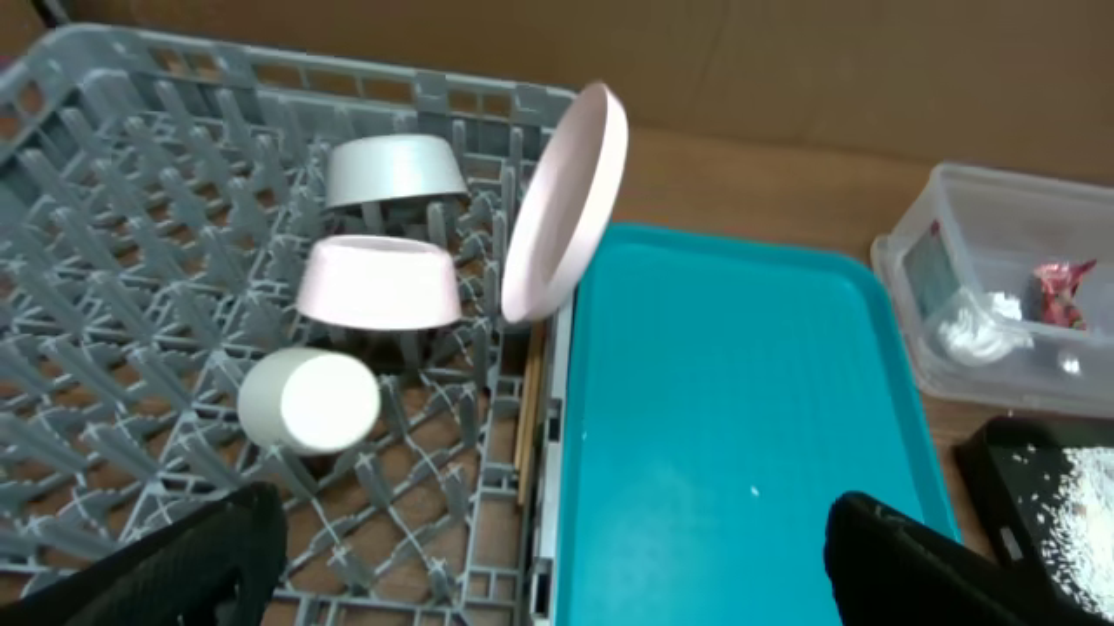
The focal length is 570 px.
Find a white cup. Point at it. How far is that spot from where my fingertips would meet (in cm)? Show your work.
Where the fingertips would meet: pixel (552, 515), depth ≈ 9.5 cm
White cup: pixel (307, 402), depth ≈ 31.8 cm
Forward = object depth - fingertip depth = 31.8 - 9.5 = 22.3 cm
Right of the fingertips ≈ -14.1 cm
Down from the fingertips ≈ 1.6 cm
Total distance = √(forward² + right² + down²) = √(22.3² + (-14.1)² + 1.6²) = 26.4 cm
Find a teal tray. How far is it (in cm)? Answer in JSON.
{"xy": [744, 414], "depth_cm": 47.0}
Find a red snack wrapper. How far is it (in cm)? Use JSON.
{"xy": [1057, 275], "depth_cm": 57.5}
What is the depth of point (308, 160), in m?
0.552
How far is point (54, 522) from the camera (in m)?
0.292
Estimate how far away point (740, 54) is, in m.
0.598
